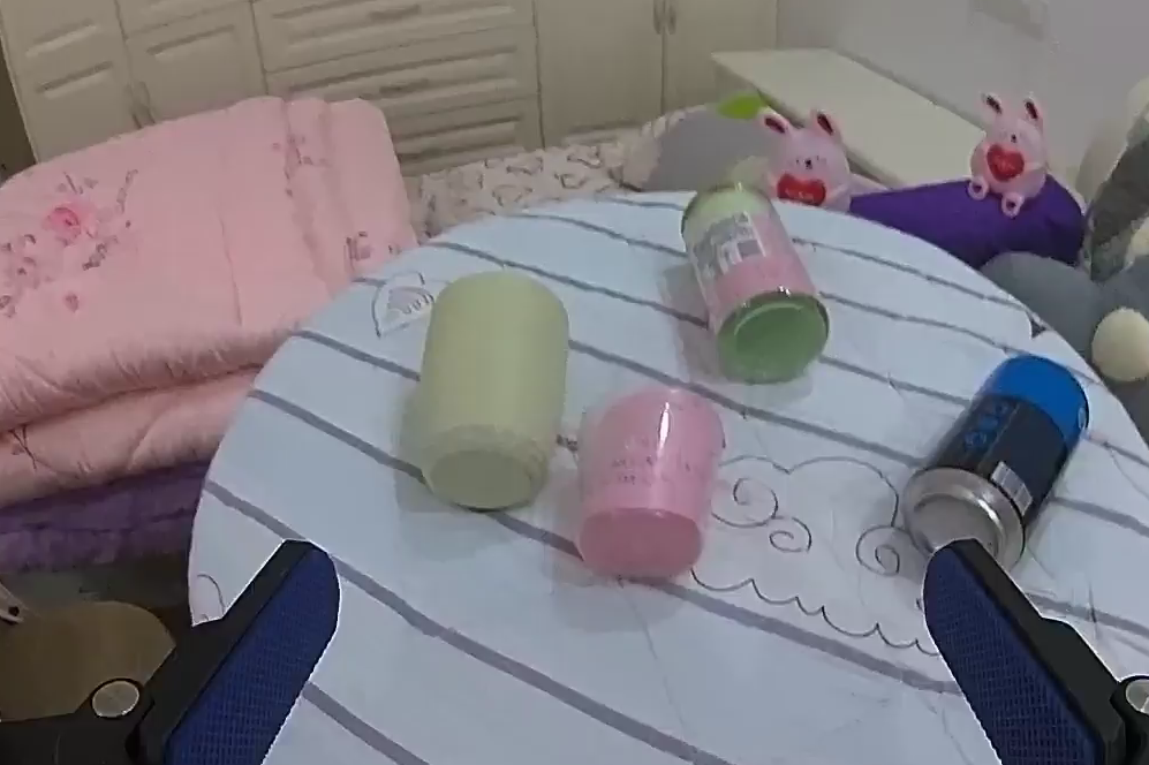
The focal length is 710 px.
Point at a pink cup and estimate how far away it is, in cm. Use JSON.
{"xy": [651, 449], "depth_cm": 30.0}
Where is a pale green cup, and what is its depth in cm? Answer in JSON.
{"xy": [491, 392], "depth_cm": 32.6}
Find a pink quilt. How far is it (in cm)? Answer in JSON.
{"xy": [88, 340], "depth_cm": 68.6}
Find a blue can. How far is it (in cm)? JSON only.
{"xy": [984, 486], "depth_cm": 27.2}
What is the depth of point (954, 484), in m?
0.282
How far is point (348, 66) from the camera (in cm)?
179.6
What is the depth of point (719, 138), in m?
1.384
